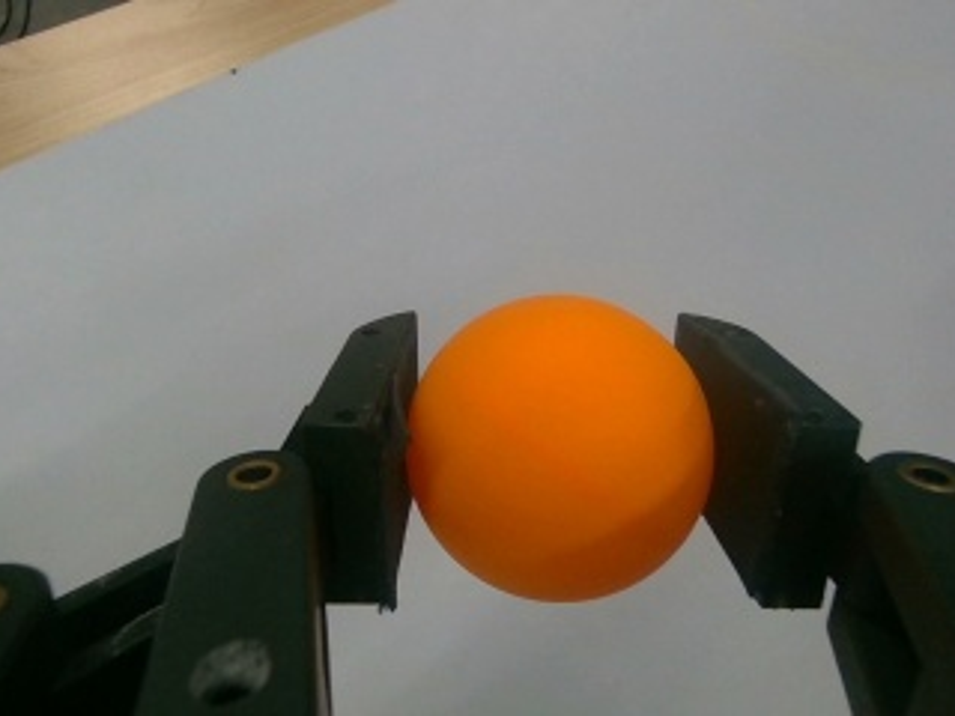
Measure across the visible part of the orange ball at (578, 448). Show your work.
Real span ~ 4.1 cm
Edges: (410, 448), (711, 448)
Apparent span = 711 - 410 = 301 px
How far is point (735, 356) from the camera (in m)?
0.09
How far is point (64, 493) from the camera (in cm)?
20.0
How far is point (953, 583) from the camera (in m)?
0.06
